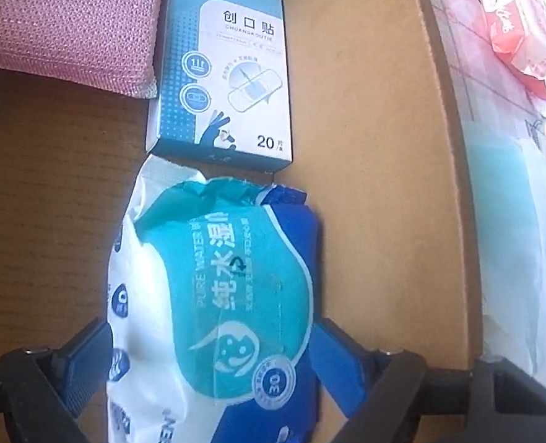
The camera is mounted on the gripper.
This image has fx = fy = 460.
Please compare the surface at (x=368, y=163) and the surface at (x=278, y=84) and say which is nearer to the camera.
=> surface at (x=368, y=163)
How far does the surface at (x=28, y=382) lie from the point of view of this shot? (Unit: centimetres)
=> 7.6
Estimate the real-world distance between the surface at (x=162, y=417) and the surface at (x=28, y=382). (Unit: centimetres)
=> 6.8
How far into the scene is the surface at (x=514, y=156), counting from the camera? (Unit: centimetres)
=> 24.2
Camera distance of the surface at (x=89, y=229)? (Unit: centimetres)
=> 19.5
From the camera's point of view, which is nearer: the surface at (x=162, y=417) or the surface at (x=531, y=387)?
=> surface at (x=531, y=387)
